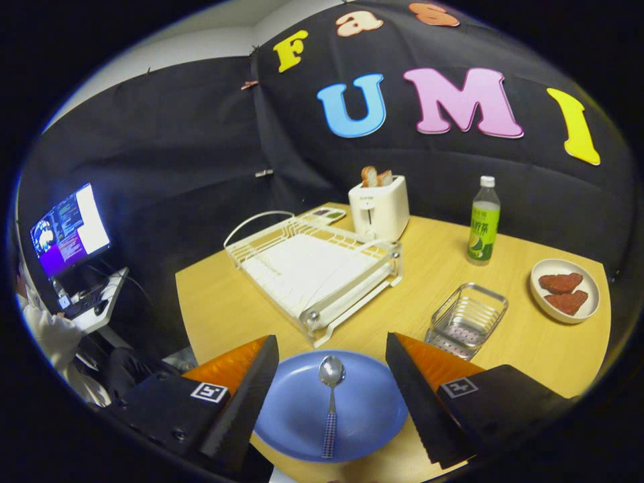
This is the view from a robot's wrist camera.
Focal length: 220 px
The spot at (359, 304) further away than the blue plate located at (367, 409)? Yes.
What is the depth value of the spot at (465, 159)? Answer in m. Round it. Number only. 0.52
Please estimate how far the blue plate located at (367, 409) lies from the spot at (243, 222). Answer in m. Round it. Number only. 1.08
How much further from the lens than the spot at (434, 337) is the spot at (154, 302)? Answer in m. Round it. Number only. 0.65
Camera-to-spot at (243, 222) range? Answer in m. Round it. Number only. 1.10
